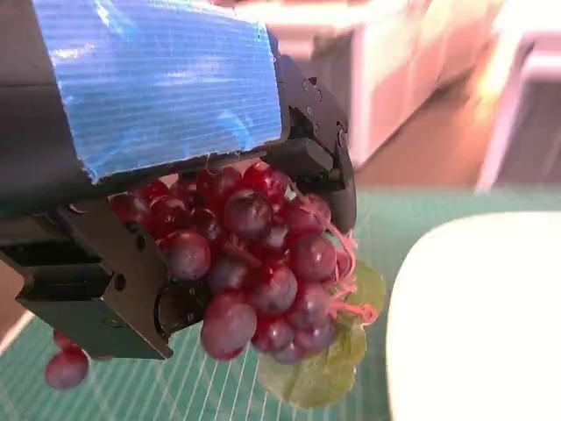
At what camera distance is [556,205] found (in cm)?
33.7

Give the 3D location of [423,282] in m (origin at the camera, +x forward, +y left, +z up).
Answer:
(0.212, -0.089, -0.043)

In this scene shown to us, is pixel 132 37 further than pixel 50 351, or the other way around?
pixel 50 351

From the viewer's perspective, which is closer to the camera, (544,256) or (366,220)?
(544,256)

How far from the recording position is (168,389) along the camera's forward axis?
0.726 ft

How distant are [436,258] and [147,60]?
8.52 inches

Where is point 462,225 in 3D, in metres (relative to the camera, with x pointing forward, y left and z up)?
(0.238, -0.128, -0.009)

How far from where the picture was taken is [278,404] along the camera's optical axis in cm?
20.6

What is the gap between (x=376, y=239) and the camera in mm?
322

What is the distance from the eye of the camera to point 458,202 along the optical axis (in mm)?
355

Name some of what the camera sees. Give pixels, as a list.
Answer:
- grapes [251,263]
- green leaf [324,368]

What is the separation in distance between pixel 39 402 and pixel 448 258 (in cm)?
28.7

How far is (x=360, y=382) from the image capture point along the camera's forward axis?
0.215 m

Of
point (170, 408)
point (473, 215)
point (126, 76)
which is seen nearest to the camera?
point (126, 76)

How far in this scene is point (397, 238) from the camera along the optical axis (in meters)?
0.321

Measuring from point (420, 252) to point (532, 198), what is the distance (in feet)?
0.713

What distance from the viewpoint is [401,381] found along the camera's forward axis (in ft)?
0.516

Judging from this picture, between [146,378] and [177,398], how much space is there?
29 millimetres
